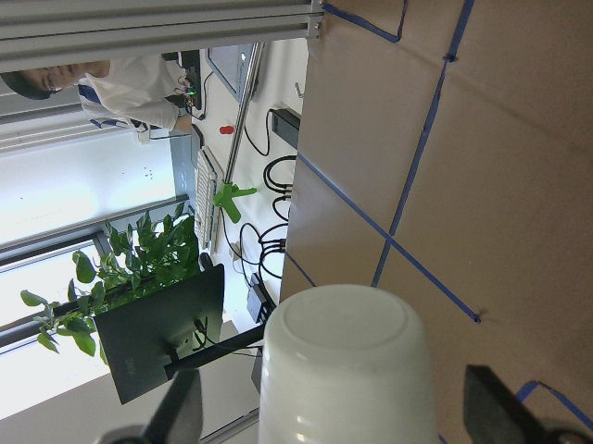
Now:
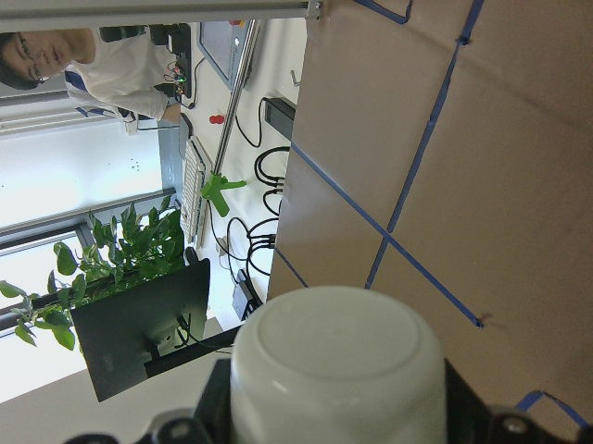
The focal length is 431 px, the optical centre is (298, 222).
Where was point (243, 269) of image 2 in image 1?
[256, 273]
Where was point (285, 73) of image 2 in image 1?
[290, 86]
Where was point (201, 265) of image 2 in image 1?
[216, 270]
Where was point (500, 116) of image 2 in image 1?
[486, 126]
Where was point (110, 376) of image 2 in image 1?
[132, 379]
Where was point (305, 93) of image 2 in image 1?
[308, 106]
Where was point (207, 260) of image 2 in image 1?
[221, 265]
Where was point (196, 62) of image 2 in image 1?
[205, 76]
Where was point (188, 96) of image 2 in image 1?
[198, 108]
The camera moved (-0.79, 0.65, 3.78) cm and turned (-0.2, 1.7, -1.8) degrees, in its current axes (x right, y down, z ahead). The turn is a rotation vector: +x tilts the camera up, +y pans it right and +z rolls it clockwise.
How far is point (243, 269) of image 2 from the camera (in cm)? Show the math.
In image 1: (256, 273)
Lens distortion: small
With the camera's turn undone = (256, 273) rotated by (0.2, -1.7, 1.8) degrees = (242, 270)
Parallax in x = 242 - 243 = -1 px, too small to triangulate
Depth by eye ≈ 122.6 cm
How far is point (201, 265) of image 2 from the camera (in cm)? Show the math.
In image 1: (216, 270)
Lens distortion: small
With the camera's turn undone = (216, 270) rotated by (0.2, -1.7, 1.8) degrees = (201, 266)
Parallax in y = 266 - 265 = 1 px, too small to triangulate
Depth by eye ≈ 103.7 cm
